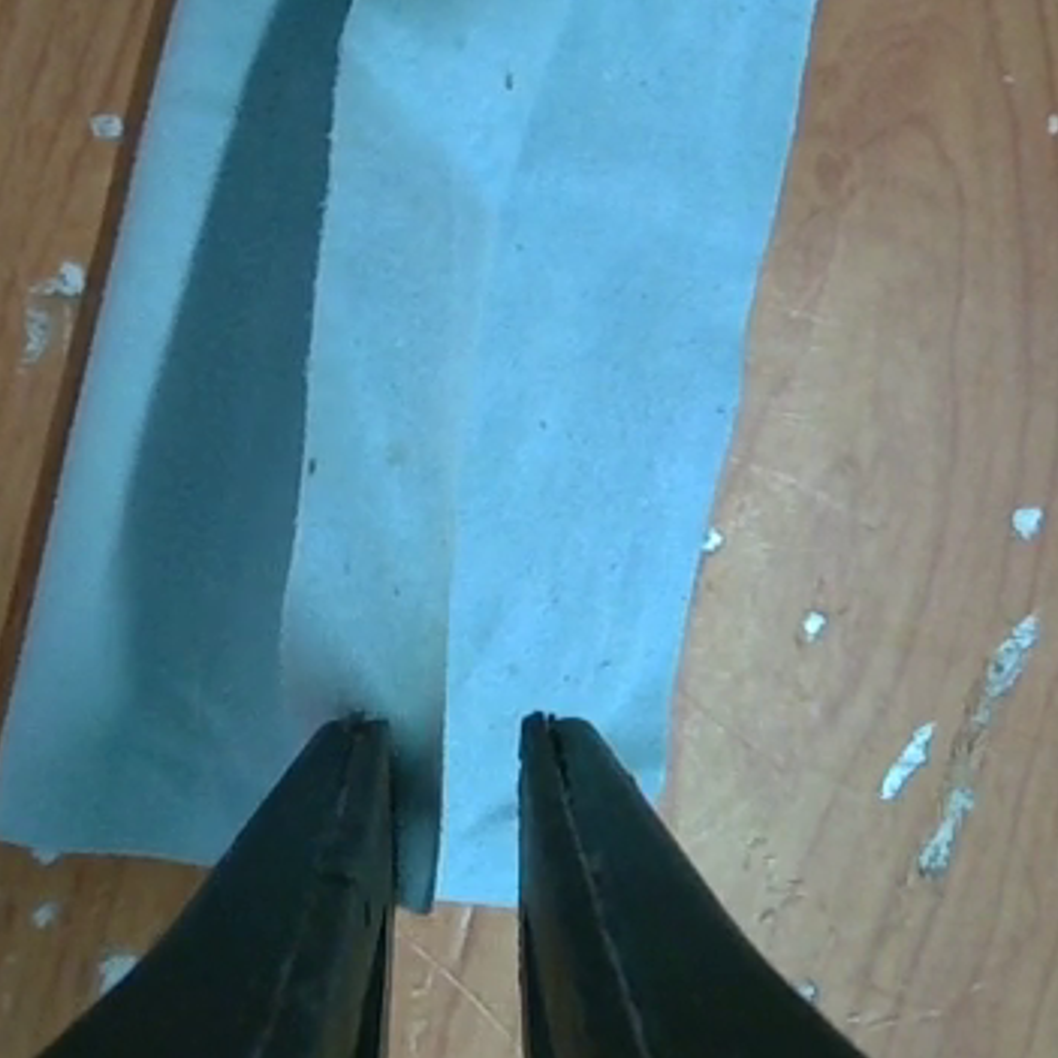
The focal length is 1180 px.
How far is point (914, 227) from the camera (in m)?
0.139
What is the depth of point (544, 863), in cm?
7.7
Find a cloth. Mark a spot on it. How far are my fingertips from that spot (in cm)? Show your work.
Where the fingertips would meet: at (455, 794), depth ~ 9.5 cm
Cloth: at (541, 330), depth ~ 12.9 cm
Ahead = object depth - fingertip depth = 12.9 - 9.5 = 3.4 cm
Right of the fingertips ~ 1.0 cm
Down from the fingertips ~ -3.8 cm
Straight-line distance = sqrt(ahead**2 + right**2 + down**2) = sqrt(3.4**2 + 1.0**2 + (-3.8)**2) = 5.2 cm
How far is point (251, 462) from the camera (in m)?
0.122
